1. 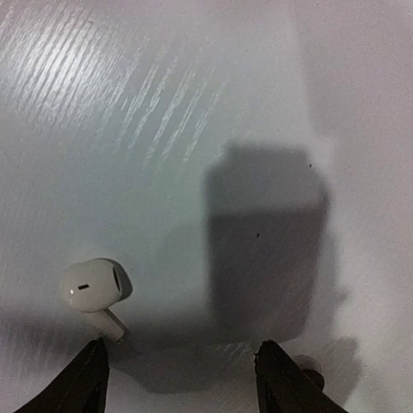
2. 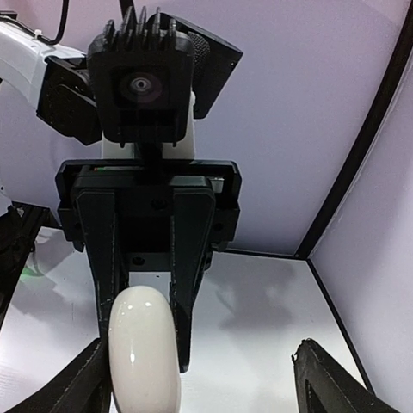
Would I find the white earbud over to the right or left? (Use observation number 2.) left
